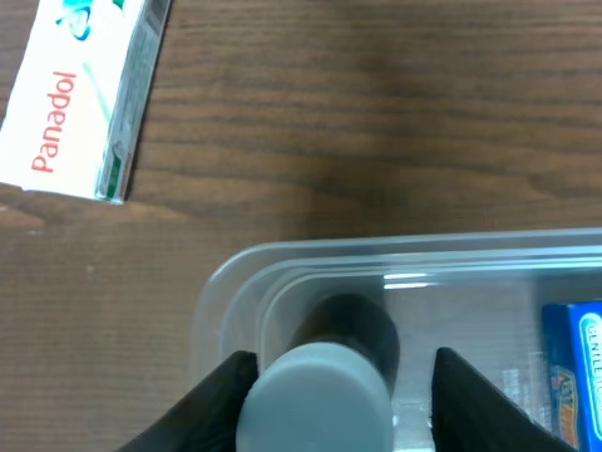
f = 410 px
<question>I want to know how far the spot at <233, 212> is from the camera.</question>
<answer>0.204 meters</answer>
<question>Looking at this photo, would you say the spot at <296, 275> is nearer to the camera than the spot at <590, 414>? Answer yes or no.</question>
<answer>No</answer>
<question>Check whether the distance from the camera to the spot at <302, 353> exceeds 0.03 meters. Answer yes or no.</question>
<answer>Yes</answer>
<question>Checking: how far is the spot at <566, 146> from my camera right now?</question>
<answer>0.187 meters</answer>
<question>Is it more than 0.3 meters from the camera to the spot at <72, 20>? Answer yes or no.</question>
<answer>No</answer>
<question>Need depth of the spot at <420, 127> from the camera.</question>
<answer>0.198 meters</answer>
